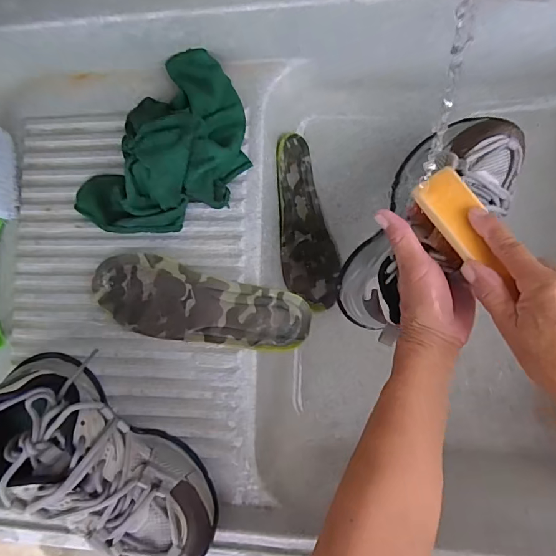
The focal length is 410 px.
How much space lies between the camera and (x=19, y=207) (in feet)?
1.483

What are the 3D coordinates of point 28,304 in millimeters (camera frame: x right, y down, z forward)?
(-271, 29, 449)

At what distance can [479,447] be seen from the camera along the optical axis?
0.500 metres

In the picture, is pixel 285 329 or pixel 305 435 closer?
pixel 285 329

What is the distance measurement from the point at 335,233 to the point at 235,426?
0.273 meters

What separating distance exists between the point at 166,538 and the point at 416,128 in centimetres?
51.5

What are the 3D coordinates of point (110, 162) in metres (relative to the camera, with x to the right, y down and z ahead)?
(-0.182, -0.124, 0.447)

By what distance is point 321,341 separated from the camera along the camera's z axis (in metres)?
0.545

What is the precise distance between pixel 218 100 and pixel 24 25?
18.8 cm

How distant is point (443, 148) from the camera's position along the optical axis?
1.332 feet

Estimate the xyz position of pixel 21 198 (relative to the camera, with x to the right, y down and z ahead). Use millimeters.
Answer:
(-282, -87, 454)

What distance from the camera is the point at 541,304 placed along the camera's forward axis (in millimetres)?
292

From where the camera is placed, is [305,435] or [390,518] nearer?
[390,518]

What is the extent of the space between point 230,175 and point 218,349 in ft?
0.576

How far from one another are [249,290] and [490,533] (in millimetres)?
328

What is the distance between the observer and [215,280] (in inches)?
15.99

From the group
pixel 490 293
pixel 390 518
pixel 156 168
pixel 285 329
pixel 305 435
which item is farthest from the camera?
pixel 305 435

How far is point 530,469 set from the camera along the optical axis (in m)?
0.453

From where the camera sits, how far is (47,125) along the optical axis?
0.460m

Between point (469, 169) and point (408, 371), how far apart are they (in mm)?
202

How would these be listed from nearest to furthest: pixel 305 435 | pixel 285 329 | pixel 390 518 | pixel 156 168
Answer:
pixel 390 518, pixel 156 168, pixel 285 329, pixel 305 435

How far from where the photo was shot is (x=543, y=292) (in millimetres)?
293

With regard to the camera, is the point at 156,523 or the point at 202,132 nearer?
the point at 156,523
